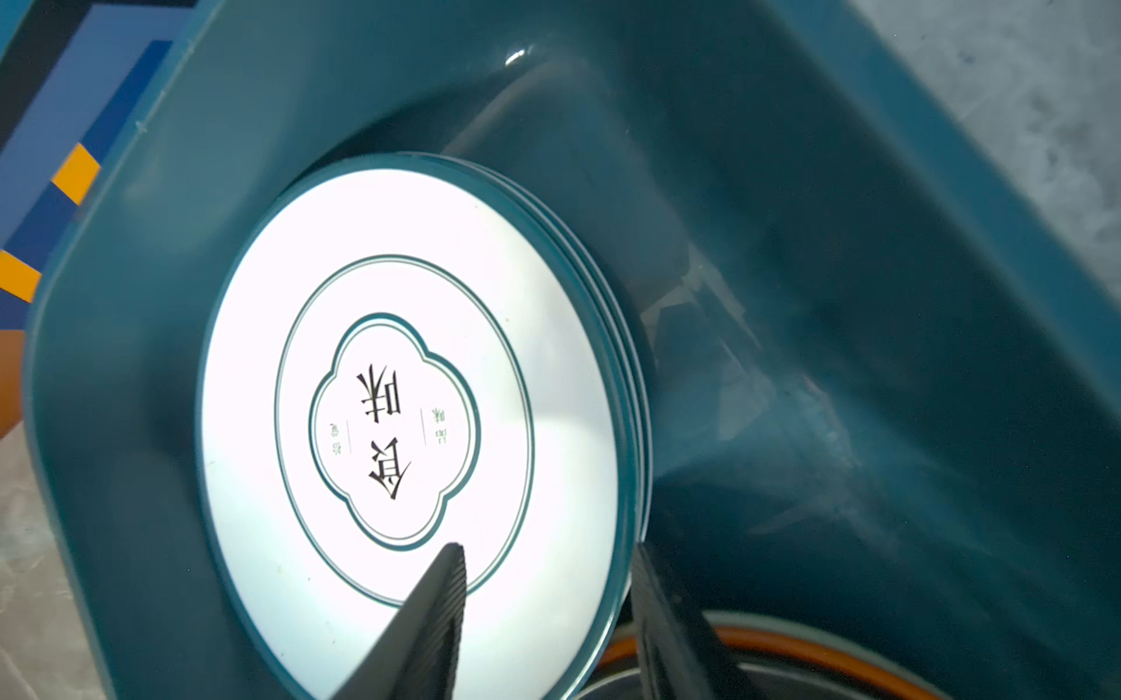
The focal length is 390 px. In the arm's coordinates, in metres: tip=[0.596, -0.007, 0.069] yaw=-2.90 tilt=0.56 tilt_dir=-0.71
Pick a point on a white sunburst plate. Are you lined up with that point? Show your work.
White sunburst plate: pixel (410, 416)
Where the gripper would land: (565, 544)
Gap right in the picture: about -0.060 m
Gap up in the picture: about 0.026 m
Picture right, in the arm's axes = (cos(yaw), sin(yaw)) = (cos(-2.90), sin(-2.90)) = (-0.971, -0.239)
Picture up, in the arm's axes = (-sin(yaw), cos(yaw)) = (0.239, -0.971)
Move = gap right * picture right + gap up * picture up = -0.060 * (-0.971, -0.239) + 0.026 * (0.239, -0.971) = (0.064, -0.011) m
Goal = tip + move = (0.596, -0.007) + (0.064, -0.011) = (0.660, -0.018) m
Length of the move = sqrt(0.064^2 + (-0.011)^2) = 0.065 m
Lined up (within 0.02 m)? 0.065 >= 0.02, so no
